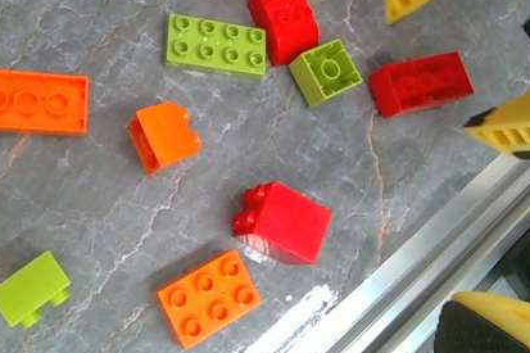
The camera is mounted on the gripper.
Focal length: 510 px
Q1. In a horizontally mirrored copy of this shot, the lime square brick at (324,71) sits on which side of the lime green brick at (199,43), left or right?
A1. left

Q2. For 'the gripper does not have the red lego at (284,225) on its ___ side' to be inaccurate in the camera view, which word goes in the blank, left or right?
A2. right

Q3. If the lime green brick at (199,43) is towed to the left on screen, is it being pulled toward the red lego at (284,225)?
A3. no

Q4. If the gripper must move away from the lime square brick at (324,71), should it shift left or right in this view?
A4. left

